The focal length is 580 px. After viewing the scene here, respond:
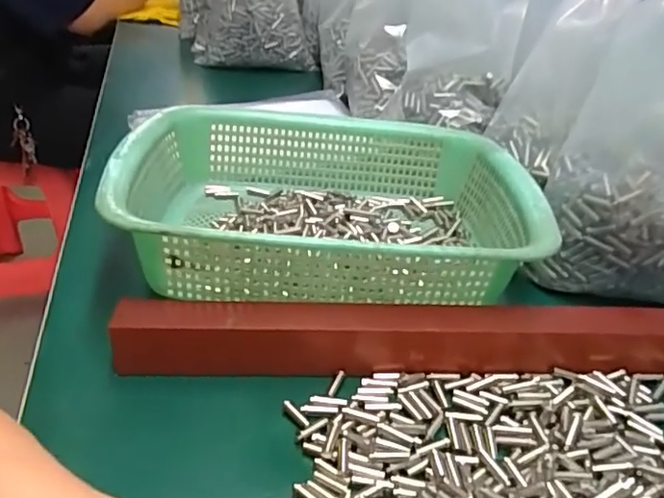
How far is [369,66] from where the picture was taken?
2.248 feet

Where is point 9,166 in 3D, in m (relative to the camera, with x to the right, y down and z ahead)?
(-0.691, -0.176, 1.236)

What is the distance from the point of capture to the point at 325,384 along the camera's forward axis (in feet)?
1.146

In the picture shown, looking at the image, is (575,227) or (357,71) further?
(357,71)

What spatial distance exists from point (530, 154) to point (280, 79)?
51.4 centimetres

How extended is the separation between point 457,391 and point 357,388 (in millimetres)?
61

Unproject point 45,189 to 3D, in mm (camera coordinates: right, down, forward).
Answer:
(-626, -129, 1263)

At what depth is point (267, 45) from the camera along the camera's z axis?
0.847m

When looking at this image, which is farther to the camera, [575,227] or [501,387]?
[575,227]

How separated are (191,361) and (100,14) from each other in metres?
0.953

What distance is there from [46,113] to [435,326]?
107.3 cm

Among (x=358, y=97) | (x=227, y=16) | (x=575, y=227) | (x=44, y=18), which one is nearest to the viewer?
(x=575, y=227)

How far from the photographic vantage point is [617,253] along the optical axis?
0.400 metres

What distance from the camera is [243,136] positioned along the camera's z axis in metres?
0.517

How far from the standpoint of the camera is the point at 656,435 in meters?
0.327

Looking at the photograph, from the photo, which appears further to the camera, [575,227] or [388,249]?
[575,227]

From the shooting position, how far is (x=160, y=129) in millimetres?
454

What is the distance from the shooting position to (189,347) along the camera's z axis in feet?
1.097

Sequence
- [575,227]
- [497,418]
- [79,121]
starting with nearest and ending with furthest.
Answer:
1. [497,418]
2. [575,227]
3. [79,121]

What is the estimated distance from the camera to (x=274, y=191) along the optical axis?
0.530 metres

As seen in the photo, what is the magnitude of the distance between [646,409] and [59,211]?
129.8 cm

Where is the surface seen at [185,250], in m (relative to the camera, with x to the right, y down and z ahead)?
(-0.089, 0.001, 0.351)

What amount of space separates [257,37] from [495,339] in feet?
2.100
